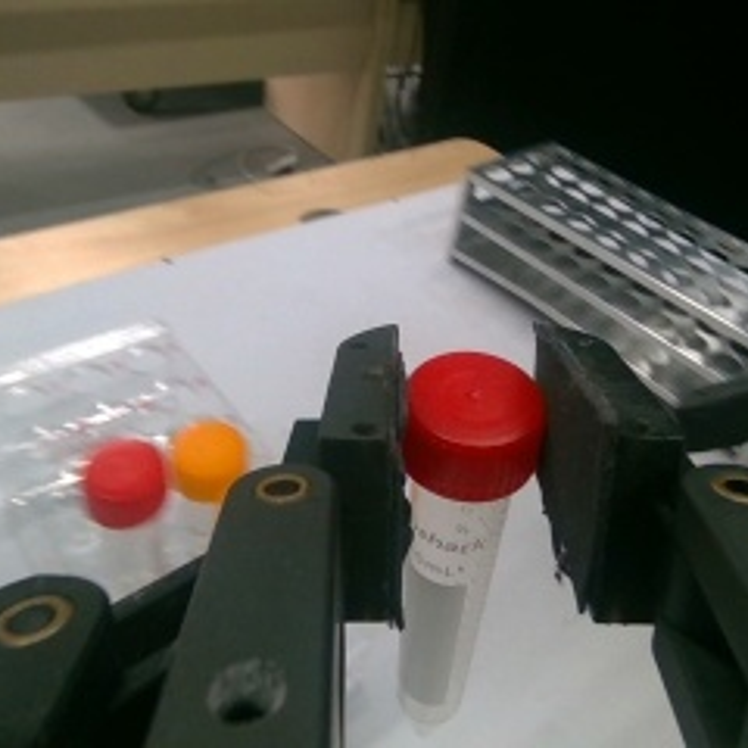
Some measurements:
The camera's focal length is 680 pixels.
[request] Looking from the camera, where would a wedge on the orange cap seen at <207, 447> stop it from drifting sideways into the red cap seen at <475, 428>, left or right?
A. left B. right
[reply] B
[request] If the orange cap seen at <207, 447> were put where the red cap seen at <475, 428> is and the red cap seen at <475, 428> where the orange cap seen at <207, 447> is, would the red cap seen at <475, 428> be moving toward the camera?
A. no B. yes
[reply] A
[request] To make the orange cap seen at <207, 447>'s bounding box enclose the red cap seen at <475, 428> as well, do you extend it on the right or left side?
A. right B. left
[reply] A
